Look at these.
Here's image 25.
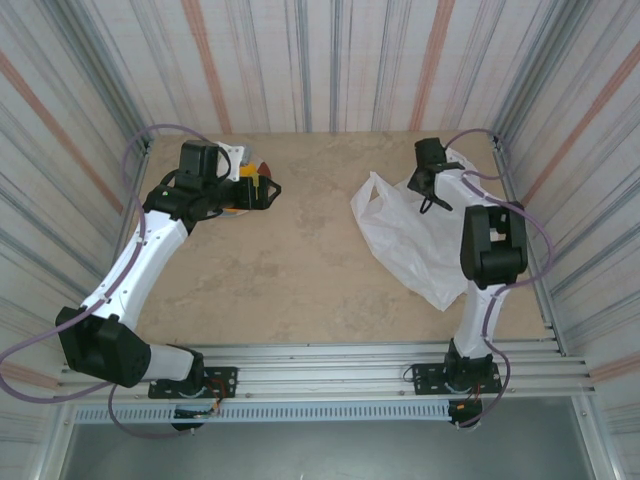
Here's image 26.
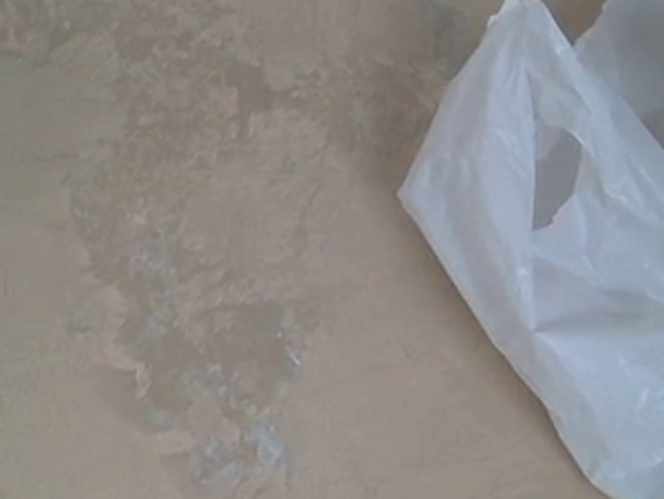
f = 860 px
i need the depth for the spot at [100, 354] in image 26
350 millimetres
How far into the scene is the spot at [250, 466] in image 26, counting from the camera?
358 millimetres
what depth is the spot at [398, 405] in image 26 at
401 millimetres
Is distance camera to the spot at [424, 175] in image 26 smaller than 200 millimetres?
No
